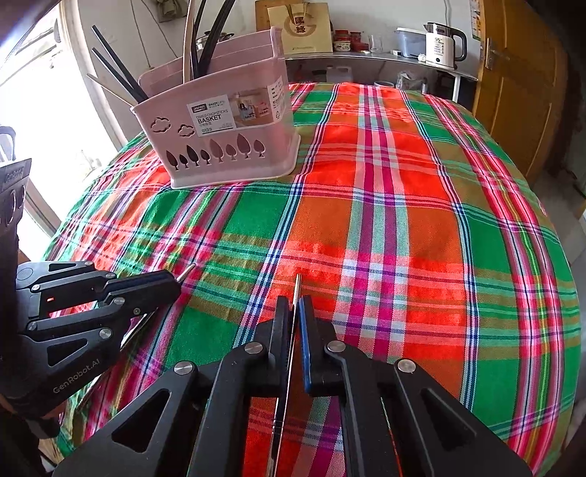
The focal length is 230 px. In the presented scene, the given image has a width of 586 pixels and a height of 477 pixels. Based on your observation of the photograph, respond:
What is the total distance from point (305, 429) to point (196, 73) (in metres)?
0.278

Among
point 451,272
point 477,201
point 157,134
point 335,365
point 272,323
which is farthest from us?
point 157,134

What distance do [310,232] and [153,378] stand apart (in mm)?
149

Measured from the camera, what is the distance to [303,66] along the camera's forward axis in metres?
1.035

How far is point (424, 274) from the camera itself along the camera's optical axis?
12.3cm

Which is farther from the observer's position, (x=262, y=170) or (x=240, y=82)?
(x=262, y=170)

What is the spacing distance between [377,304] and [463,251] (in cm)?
7.7

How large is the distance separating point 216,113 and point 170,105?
4.5cm

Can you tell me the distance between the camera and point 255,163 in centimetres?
19.7

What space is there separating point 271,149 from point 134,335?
18.9cm

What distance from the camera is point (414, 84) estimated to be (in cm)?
90.4

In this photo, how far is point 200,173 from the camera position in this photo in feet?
0.690

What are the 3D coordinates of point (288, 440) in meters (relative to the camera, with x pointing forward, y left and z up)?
(0.083, 0.002, -0.098)

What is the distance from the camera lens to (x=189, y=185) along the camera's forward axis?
220 mm

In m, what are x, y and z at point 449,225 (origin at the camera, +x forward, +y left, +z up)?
(0.138, -0.118, 0.015)

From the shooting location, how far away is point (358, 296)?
0.409 feet

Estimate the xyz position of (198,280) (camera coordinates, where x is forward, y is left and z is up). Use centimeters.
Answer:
(14.9, 6.5, -2.4)

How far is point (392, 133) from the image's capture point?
23.0 centimetres

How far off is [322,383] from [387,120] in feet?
1.038

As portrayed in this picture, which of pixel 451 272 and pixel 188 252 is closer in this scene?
pixel 451 272

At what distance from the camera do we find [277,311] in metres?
0.104

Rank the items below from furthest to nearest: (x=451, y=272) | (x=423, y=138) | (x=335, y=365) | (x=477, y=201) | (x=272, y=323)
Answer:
1. (x=423, y=138)
2. (x=477, y=201)
3. (x=451, y=272)
4. (x=272, y=323)
5. (x=335, y=365)
